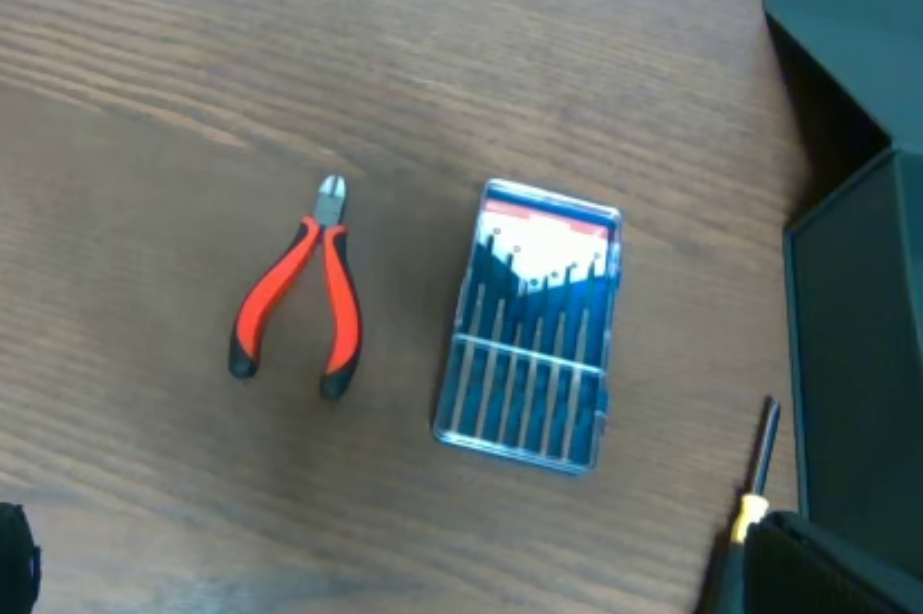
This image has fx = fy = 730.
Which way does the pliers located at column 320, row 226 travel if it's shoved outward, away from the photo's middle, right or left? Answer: Left.
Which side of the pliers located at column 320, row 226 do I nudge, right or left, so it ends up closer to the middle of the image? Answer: Left.
